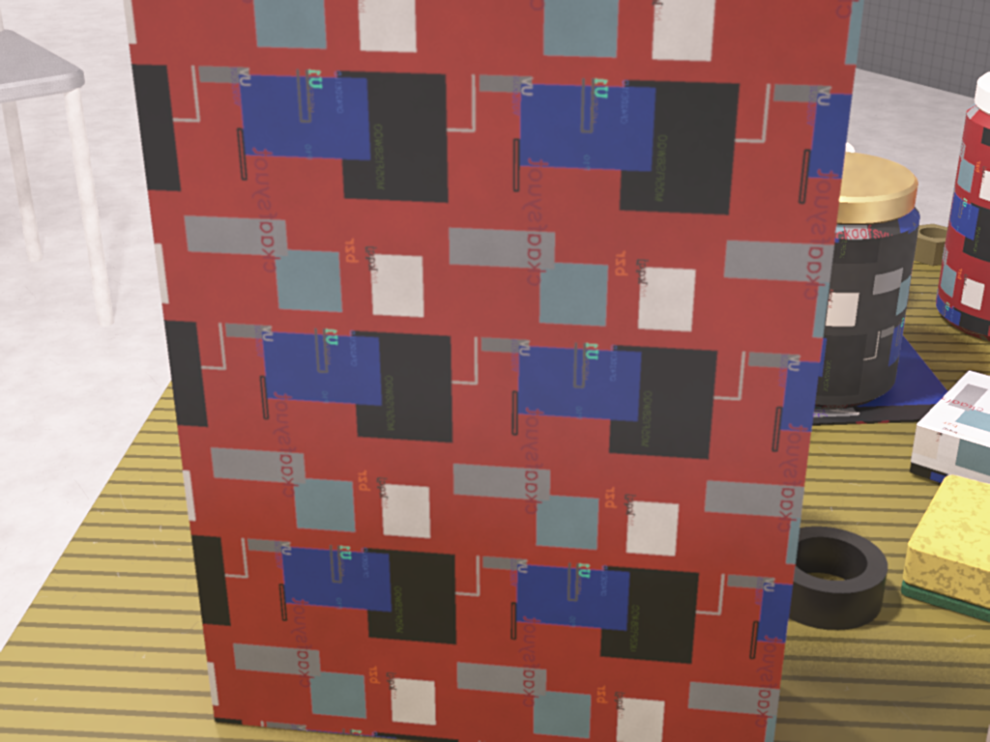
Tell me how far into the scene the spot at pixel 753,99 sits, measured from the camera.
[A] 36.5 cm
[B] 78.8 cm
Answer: [A] 36.5 cm
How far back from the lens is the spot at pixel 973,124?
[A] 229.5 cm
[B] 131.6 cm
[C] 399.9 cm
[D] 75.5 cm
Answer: [D] 75.5 cm
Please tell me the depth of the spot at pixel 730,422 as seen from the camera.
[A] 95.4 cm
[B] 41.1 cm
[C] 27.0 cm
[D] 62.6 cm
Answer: [B] 41.1 cm
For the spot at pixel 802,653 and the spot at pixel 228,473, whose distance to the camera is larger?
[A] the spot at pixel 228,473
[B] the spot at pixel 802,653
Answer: [B] the spot at pixel 802,653
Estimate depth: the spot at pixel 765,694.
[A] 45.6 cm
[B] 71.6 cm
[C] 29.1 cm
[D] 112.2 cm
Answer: [A] 45.6 cm
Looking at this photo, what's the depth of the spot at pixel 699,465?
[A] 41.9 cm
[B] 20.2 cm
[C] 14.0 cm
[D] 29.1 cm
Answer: [A] 41.9 cm
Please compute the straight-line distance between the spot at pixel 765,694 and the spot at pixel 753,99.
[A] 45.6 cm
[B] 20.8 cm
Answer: [B] 20.8 cm
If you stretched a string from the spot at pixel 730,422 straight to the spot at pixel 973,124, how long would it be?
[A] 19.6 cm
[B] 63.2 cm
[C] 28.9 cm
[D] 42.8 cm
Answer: [D] 42.8 cm
